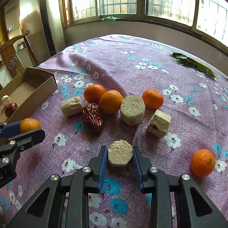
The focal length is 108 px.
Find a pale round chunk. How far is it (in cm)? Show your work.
Position in the image: (119, 155)
Edges: (120, 139), (120, 166)
Span in the image = 166 - 139 = 27 px
Real span ≈ 3.0 cm
Distance from the camera = focal length * real span / span in the image = 108 * 3.0 / 27 = 12.0 cm
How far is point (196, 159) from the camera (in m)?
0.103
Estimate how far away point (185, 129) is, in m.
0.145
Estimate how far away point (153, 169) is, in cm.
7.8
